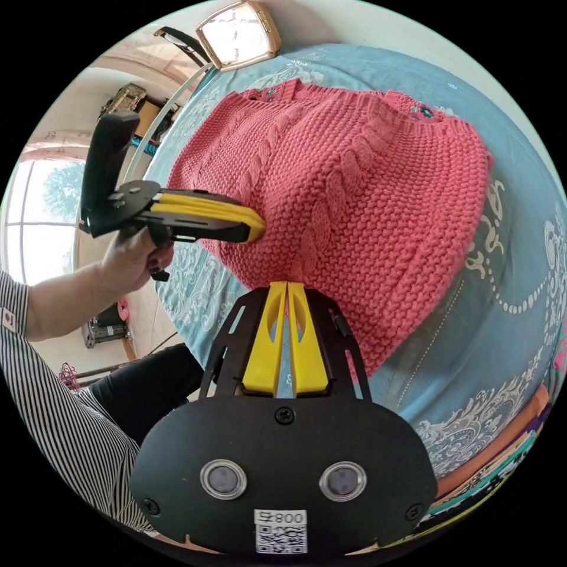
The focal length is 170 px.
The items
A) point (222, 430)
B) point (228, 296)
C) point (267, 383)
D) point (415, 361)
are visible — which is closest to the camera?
point (222, 430)

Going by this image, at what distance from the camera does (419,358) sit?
137mm

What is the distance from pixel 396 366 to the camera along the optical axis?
0.149 m

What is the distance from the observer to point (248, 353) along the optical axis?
70mm

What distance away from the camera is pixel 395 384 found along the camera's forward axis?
0.485 feet

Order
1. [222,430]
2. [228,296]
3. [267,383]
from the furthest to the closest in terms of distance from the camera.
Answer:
1. [228,296]
2. [267,383]
3. [222,430]

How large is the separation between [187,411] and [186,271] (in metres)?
0.313

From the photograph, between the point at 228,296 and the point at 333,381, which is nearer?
the point at 333,381

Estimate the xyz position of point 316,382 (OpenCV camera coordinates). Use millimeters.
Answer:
(12, 39, 60)

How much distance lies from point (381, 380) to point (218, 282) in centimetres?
27.0

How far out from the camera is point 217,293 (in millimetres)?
257

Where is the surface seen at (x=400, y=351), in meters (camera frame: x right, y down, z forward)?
(0.127, 0.070, 0.148)

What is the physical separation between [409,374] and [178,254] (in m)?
0.448

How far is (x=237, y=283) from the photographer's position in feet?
0.786

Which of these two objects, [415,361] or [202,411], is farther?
[415,361]

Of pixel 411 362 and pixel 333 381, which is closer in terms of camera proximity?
pixel 333 381

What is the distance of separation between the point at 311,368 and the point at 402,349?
14.7cm

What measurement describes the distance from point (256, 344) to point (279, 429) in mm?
40

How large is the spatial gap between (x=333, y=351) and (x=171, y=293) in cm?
37.6

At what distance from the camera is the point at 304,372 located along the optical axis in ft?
0.210

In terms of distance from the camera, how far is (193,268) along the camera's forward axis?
28.5 centimetres

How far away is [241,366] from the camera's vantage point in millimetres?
64

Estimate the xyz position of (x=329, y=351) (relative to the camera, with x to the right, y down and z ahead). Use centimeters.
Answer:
(2.0, 3.0, 7.1)
